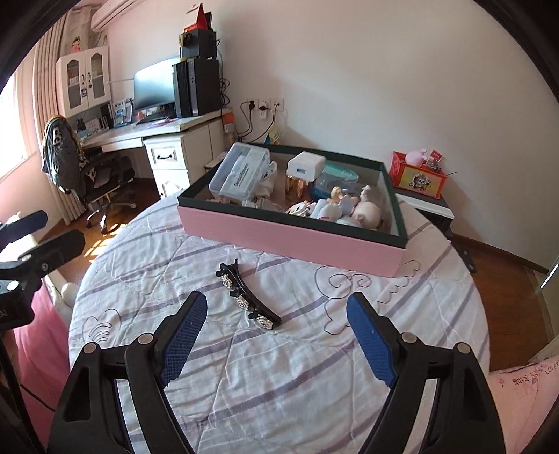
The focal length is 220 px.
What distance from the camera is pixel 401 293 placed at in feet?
0.673

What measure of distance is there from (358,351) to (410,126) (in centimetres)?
136.3

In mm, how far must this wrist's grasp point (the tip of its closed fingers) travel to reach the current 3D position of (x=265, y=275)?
103

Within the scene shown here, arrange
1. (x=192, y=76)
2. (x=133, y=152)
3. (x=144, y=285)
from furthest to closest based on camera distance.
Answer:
(x=133, y=152)
(x=192, y=76)
(x=144, y=285)

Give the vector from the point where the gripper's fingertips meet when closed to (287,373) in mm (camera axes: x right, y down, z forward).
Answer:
(9, 73, 22)

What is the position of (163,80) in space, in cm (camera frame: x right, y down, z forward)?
(-78.3, -111.6, 104.7)

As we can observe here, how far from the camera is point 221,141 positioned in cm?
126.0

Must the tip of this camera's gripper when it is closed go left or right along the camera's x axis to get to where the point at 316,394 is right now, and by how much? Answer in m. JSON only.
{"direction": "right", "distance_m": 0.031}

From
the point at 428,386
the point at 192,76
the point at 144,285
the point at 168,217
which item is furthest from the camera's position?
the point at 192,76

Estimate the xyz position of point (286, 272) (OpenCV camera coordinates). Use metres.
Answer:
(0.012, 0.036, 0.235)

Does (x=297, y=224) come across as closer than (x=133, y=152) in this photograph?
Yes

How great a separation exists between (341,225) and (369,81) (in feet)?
4.053

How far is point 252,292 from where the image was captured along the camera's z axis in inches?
8.47

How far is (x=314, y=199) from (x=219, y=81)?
1.270 m

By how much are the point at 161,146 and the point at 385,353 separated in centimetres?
124.2

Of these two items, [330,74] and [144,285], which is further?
[330,74]

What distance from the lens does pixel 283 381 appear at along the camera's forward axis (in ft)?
0.479

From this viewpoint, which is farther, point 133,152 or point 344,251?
point 133,152

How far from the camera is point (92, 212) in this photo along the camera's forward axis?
54.84 inches

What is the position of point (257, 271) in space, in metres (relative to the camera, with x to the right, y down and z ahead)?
(-0.020, 0.035, 0.236)

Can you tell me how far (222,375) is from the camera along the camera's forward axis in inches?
5.82

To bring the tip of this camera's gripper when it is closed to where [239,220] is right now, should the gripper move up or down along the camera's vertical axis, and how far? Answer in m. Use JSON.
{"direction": "up", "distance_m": 0.058}

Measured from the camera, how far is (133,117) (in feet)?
4.674

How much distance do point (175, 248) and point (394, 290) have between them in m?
0.270

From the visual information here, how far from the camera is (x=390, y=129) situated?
3.454 feet

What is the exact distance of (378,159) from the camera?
47.11 inches

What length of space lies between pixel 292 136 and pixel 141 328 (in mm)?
1366
